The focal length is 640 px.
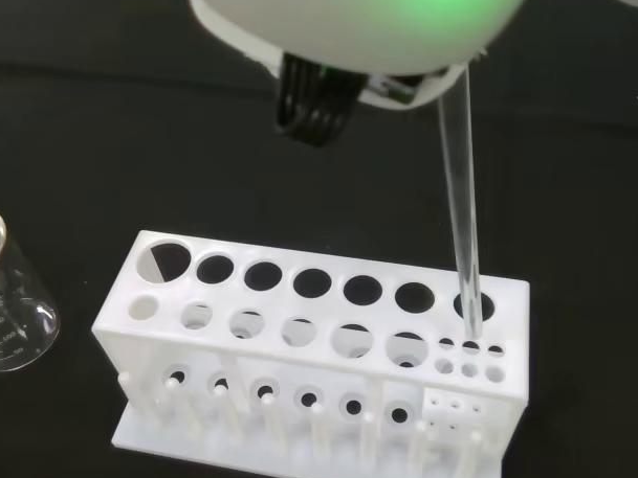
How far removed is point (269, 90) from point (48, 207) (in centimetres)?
22.4

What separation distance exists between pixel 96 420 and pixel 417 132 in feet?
1.134

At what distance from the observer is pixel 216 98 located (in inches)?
23.79

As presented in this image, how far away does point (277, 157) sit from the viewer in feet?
1.806

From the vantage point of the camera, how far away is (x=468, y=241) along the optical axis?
0.812ft

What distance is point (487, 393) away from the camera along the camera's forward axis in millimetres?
310

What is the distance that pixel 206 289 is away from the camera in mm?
356

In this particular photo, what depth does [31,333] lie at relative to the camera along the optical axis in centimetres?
42.6

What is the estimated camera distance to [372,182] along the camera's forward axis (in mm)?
527

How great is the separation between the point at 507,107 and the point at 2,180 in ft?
1.454

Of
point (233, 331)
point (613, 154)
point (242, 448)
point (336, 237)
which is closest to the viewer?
point (233, 331)

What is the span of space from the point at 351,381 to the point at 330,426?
0.032m

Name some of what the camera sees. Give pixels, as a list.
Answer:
- glass rod [460,213]

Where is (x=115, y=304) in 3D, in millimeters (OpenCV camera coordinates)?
(-111, 36, 354)

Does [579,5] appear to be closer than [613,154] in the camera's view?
No

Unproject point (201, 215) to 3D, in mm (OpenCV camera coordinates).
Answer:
(-94, -18, 511)

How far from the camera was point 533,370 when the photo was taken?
16.27 inches

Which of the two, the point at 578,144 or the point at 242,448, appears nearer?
the point at 242,448
